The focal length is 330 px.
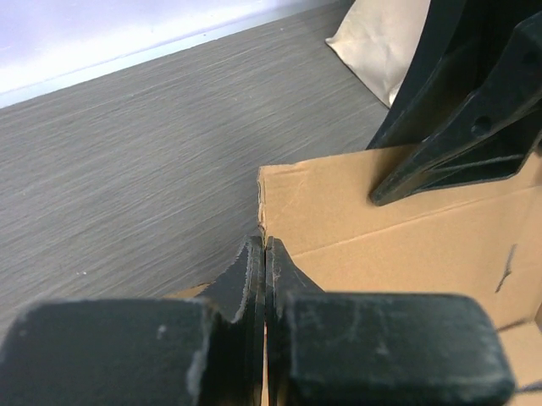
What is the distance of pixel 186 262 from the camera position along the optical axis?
0.345 metres

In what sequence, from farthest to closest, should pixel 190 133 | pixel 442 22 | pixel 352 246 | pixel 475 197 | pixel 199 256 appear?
1. pixel 190 133
2. pixel 199 256
3. pixel 475 197
4. pixel 352 246
5. pixel 442 22

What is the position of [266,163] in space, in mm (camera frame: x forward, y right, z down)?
(408, -7, -50)

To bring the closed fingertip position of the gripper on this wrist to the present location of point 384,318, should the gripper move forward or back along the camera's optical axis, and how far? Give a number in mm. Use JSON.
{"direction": "back", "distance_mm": 117}

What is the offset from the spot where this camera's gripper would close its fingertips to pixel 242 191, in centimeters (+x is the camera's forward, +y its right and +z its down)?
(23.9, -3.1, -3.4)

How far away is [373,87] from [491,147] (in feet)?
1.105

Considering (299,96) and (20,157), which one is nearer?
(20,157)

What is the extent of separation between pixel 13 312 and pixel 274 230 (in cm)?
27.7

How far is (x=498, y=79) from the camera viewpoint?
129 millimetres

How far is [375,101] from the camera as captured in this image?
0.480 meters

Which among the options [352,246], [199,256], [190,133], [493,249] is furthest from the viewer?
[190,133]

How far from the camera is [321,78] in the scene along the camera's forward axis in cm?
48.1

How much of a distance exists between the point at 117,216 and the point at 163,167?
76 mm

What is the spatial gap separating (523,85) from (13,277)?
40.5 cm

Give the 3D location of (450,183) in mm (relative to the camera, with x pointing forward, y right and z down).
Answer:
(196, 106, -12)

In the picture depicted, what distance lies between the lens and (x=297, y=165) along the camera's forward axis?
179 millimetres

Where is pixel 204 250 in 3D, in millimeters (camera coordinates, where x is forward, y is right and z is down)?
(353, -71, 49)

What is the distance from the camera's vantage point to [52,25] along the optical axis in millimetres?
374

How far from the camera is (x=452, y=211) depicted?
0.236m

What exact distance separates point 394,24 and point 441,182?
12.93 inches

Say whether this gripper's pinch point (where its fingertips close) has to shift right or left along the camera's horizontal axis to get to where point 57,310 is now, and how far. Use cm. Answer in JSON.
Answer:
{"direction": "left", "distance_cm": 1.8}

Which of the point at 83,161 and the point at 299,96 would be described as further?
the point at 299,96

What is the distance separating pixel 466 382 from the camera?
0.096 ft

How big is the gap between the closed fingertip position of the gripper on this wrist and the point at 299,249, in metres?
0.055

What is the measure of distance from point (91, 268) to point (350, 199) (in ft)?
0.875

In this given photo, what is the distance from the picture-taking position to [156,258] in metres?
0.342

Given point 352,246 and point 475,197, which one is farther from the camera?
point 475,197
